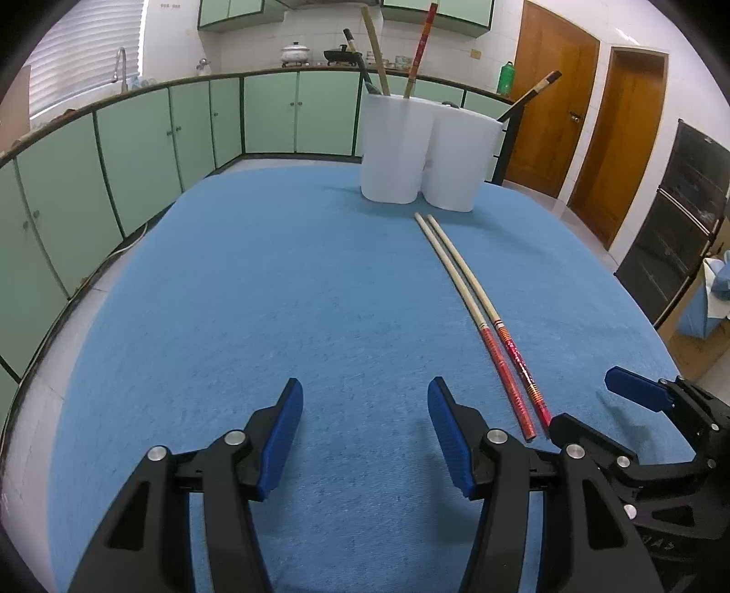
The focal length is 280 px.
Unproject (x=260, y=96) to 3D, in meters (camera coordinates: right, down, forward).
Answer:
(-0.780, -1.605, 1.542)

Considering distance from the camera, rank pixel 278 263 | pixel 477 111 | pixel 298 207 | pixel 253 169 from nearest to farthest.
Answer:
pixel 278 263, pixel 298 207, pixel 253 169, pixel 477 111

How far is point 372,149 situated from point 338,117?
1.882 m

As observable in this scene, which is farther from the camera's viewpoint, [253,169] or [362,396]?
[253,169]

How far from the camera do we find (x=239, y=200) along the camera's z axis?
0.278 m

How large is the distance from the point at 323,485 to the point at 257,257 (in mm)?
171

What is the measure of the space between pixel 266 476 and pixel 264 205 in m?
0.273

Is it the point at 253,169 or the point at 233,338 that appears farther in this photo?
the point at 253,169

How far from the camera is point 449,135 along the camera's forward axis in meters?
0.236

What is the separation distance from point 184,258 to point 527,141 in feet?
9.394

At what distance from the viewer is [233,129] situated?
162.1cm

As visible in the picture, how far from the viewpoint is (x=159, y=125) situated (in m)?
0.880

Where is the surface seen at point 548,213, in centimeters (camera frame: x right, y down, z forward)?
(31.4, -16.4, 38.1)

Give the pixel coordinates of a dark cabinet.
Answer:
[684, 228]

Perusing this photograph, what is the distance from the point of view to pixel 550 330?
0.186 meters

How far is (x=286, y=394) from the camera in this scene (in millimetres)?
102

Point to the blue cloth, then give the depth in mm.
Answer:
[273, 296], 180 mm

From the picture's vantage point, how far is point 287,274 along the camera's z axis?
0.196 meters

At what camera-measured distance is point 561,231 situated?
336 mm
